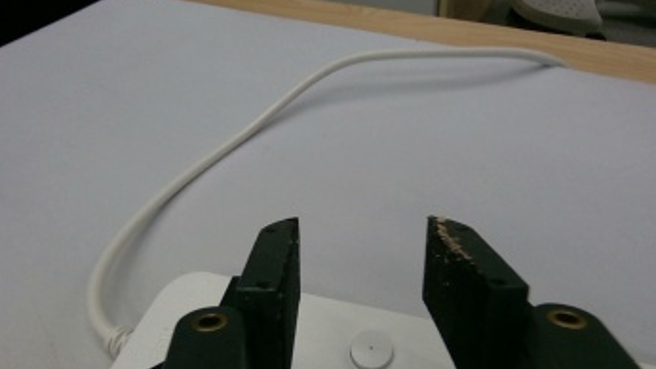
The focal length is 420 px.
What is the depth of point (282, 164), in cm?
26.0
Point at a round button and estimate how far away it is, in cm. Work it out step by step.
Location: (371, 350)
Edges: (350, 350), (392, 350)
Span in the image = 392 - 350 = 42 px
Physical span ≈ 1.4 cm
Depth = focal length × physical span / span in the image = 420 × 1.4 / 42 = 14.0 cm
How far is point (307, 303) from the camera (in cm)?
15.8
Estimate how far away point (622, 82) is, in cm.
28.5
